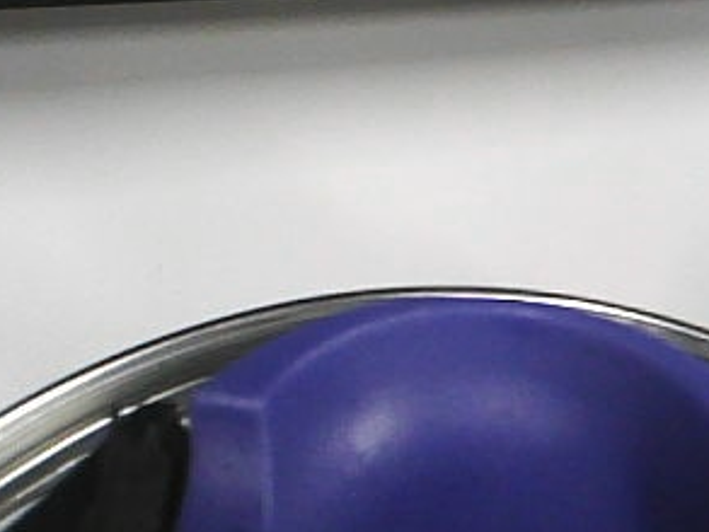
[request] Depth of point (199, 235) from the viewer?
[reply] roughly 423 millimetres
[request] Could you estimate how far point (257, 511) is from the camera?
[reply] roughly 110 millimetres
[request] Checking: how far is point (1, 407) from my camera right now?
[reply] roughly 418 millimetres
[request] Estimate the distance from the camera to point (656, 56).
[reply] roughly 472 millimetres
[request] depth of point (623, 129) relative to point (465, 484), how much more
[reply] roughly 359 millimetres
